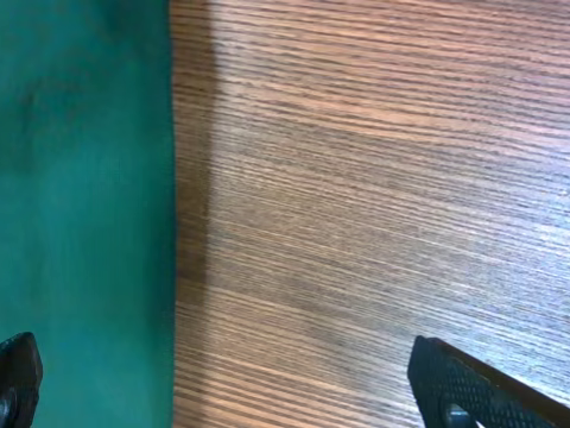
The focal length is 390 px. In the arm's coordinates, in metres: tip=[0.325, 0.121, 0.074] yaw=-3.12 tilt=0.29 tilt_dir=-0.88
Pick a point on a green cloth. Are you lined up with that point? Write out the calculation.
Green cloth: at (17, 144)
Where the gripper would land: (268, 252)
Offset right in the picture ≈ -0.121 m
Offset up in the picture ≈ 0.048 m
Picture right, in the arm's axes = (cos(yaw), sin(yaw)) = (cos(-3.12), sin(-3.12)) = (-1.000, -0.022)
Picture up, in the arm's axes = (-sin(yaw), cos(yaw)) = (0.022, -1.000)
Move = offset right × picture right + offset up × picture up = -0.121 × (-1.000, -0.022) + 0.048 × (0.022, -1.000) = (0.122, -0.045) m
New position = tip + move = (0.325, 0.121) + (0.122, -0.045) = (0.447, 0.076) m
Length of the move = √(0.122² + (-0.045)²) = 0.130 m
Lined up (within 0.02 m)? 0.130 ≥ 0.02, so no
